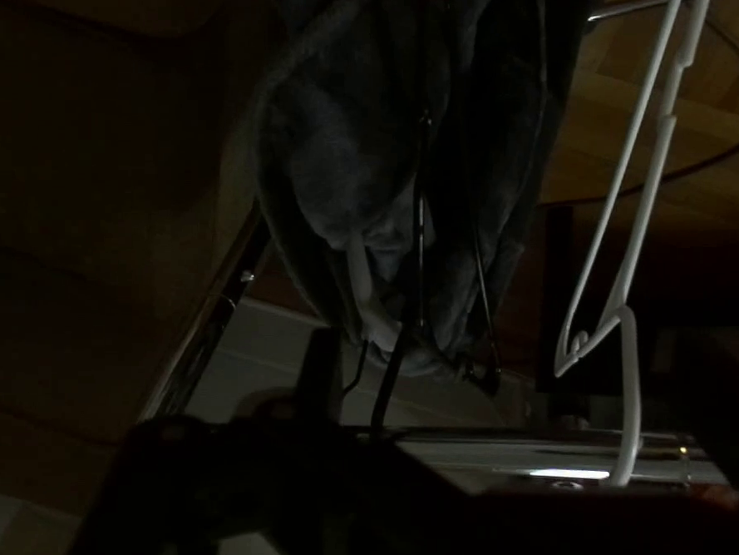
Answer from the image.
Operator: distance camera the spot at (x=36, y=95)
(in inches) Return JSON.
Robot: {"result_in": 29.8}
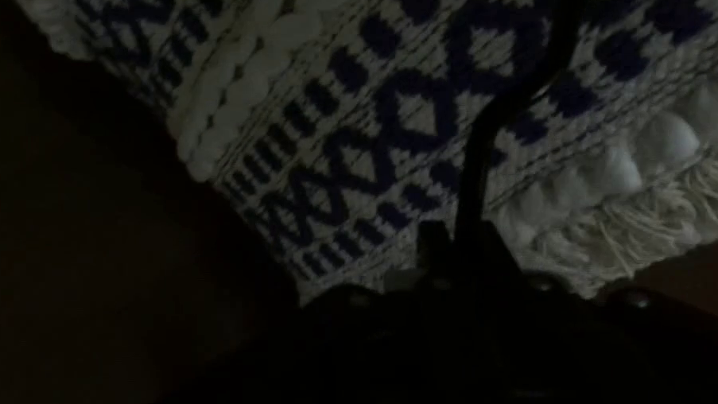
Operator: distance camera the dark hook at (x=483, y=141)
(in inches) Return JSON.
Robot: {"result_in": 6.1}
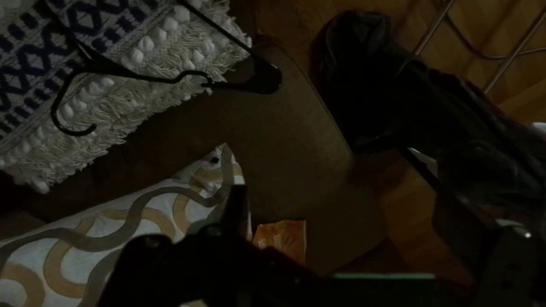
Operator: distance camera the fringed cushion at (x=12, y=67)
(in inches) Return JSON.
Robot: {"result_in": 17.3}
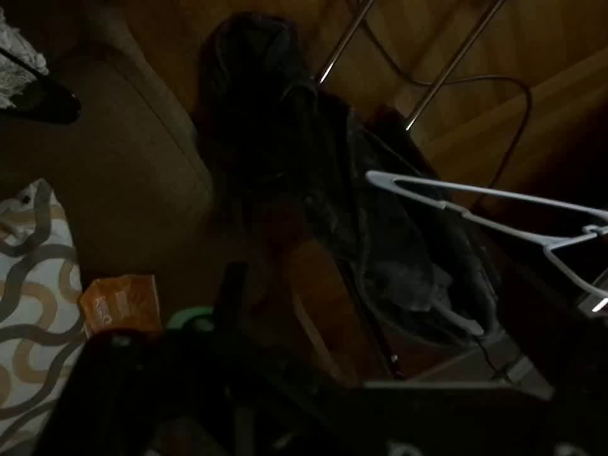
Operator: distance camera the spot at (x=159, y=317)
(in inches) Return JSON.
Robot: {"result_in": 34.1}
